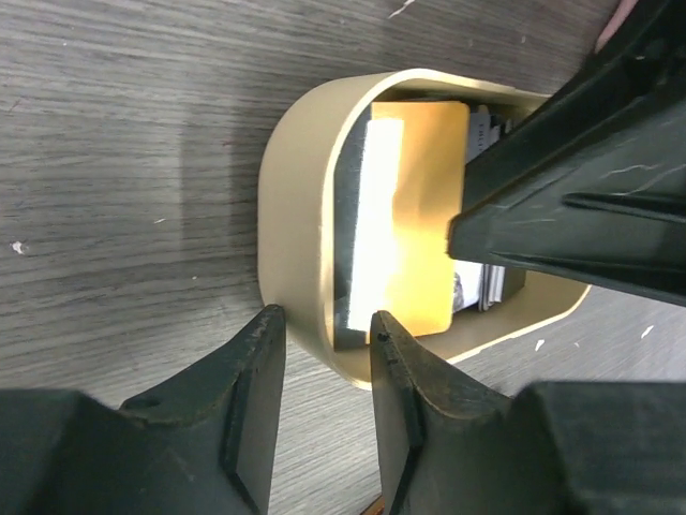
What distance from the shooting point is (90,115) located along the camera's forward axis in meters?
0.12

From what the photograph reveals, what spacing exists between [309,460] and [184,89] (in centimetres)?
15.7

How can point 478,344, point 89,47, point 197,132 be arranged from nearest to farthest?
point 89,47
point 197,132
point 478,344

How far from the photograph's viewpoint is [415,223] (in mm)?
161

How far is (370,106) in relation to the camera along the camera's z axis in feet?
0.45

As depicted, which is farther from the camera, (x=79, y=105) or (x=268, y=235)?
(x=268, y=235)

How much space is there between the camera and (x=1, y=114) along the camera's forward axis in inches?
4.23

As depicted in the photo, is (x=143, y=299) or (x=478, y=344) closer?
(x=143, y=299)

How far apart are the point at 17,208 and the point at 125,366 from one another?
55mm

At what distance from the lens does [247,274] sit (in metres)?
0.16

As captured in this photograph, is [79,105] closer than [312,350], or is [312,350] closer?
[79,105]

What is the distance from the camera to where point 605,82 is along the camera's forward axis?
15.2cm

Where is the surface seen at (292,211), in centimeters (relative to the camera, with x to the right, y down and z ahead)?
(-1.4, -1.3, 13.2)

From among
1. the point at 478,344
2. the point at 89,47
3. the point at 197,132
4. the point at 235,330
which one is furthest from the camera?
the point at 478,344

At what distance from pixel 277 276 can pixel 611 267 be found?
10.3 centimetres

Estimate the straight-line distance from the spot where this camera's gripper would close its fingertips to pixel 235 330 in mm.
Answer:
36

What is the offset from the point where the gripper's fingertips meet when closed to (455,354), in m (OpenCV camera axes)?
(0.048, 0.018, 0.028)

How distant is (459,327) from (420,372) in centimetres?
11.7

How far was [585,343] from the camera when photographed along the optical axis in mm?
377

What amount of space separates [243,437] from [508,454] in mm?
49

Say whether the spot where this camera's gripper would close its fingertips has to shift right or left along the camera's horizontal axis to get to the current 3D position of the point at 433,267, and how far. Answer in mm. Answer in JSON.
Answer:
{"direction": "right", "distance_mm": 39}

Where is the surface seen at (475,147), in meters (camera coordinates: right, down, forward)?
(0.052, -0.043, 0.184)

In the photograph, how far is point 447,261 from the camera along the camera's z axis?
0.17 metres

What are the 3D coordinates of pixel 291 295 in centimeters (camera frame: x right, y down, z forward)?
(-1.6, 1.1, 13.9)

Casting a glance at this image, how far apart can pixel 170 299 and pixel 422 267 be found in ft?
0.28

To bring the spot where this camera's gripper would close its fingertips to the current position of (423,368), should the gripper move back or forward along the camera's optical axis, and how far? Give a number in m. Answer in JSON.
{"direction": "back", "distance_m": 0.058}

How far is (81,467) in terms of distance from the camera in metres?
0.03
